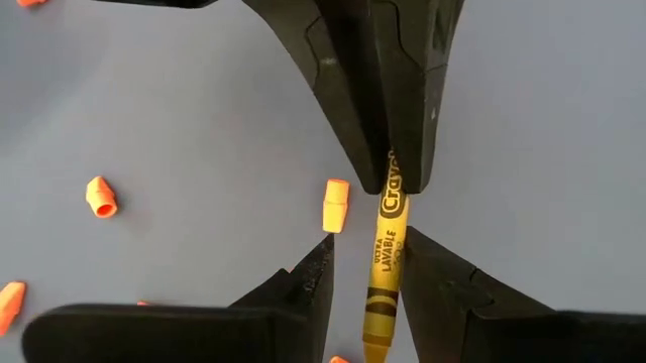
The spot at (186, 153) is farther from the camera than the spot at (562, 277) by 31 mm.
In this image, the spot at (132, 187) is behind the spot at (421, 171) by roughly 85 mm.
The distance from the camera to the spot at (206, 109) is 179 mm.
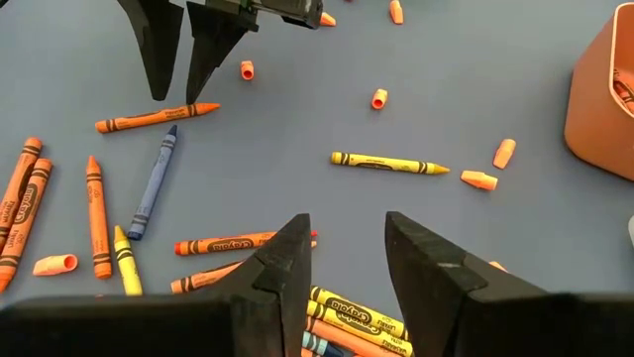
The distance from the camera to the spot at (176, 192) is 227 mm.
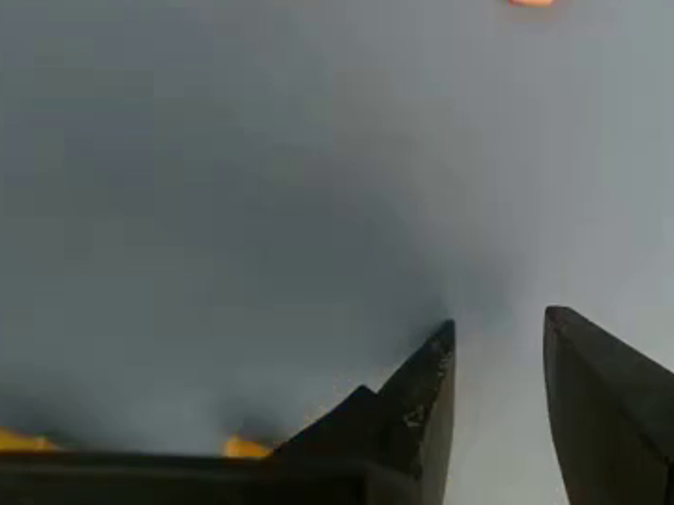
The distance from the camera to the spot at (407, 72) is 88 mm.
